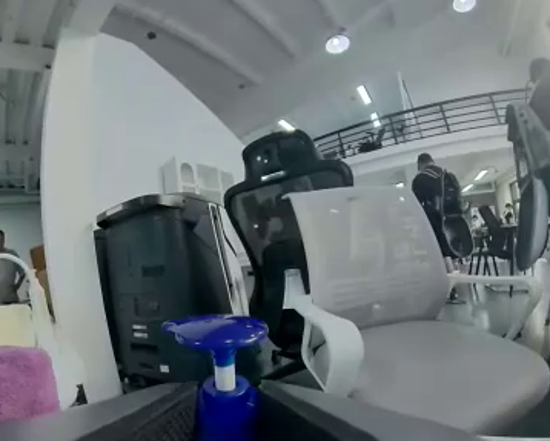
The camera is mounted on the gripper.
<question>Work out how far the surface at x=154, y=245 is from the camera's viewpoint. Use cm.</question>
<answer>Roughly 90.1 cm from the viewpoint.</answer>
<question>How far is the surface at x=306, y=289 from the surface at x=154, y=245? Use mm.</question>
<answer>Close to 656 mm.</answer>
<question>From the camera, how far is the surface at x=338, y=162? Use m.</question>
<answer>0.840 m or so.</answer>
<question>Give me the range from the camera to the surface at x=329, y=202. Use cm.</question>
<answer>About 74.9 cm.</answer>
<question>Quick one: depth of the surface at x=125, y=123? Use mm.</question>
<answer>About 2102 mm.</answer>
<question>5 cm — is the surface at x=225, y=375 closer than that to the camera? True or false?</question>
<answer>False.</answer>
